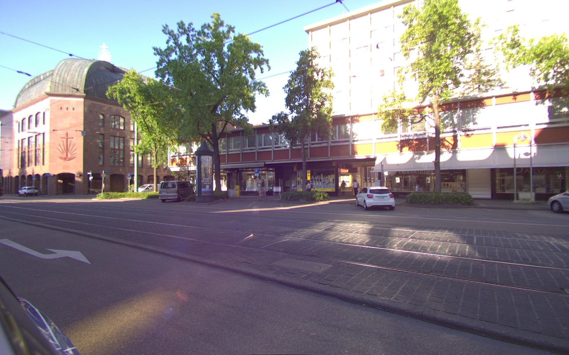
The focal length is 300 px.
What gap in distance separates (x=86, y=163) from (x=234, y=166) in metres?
30.1

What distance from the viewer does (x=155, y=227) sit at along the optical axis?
9.83 m

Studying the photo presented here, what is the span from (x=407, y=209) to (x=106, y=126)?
52.7 meters

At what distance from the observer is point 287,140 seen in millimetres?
32370

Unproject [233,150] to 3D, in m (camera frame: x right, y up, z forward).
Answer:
(-5.65, 3.12, 36.17)

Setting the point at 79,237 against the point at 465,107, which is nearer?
the point at 79,237

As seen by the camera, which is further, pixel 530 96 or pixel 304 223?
pixel 530 96

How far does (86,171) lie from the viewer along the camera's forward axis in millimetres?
49546

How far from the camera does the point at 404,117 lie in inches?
829

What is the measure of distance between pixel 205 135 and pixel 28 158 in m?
44.5

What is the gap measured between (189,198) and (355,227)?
20.6 m

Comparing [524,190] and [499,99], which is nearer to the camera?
[524,190]

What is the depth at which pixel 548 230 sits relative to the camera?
914 centimetres

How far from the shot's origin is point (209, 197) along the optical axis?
2572 centimetres

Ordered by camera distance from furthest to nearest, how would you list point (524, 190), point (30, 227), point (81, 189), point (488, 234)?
1. point (81, 189)
2. point (524, 190)
3. point (30, 227)
4. point (488, 234)

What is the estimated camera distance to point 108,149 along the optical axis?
5275 cm

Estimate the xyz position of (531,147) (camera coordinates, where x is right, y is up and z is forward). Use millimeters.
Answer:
(16053, 1802, 18848)

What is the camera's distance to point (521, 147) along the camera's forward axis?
21400 millimetres

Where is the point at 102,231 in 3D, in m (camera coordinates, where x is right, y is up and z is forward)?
(-5.36, -1.62, 8.96)

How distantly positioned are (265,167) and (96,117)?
34648mm

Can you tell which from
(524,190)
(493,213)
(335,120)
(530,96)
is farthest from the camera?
(335,120)

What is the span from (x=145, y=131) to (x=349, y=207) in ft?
101

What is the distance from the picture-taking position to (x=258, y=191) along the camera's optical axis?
31.5 meters
